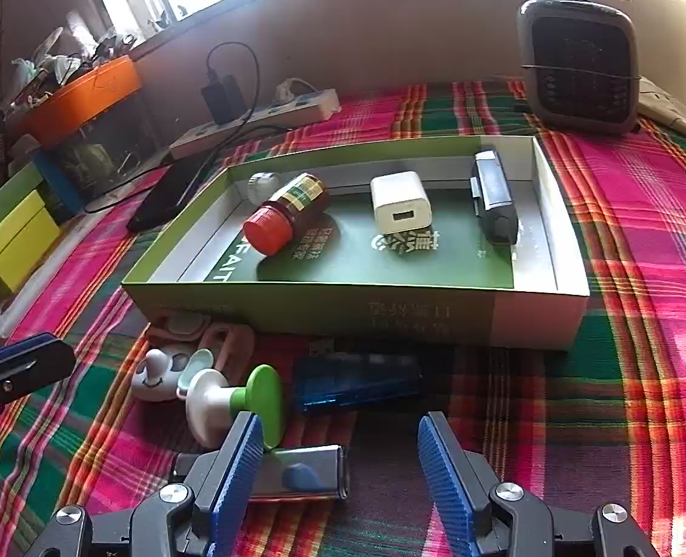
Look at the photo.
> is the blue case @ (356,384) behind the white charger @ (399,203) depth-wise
No
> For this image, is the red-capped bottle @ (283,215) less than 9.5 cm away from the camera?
No
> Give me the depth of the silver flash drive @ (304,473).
12.1 cm
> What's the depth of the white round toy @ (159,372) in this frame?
16.1 cm
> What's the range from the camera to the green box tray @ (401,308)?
14.7 cm
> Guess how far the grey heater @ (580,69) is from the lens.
24.8 cm
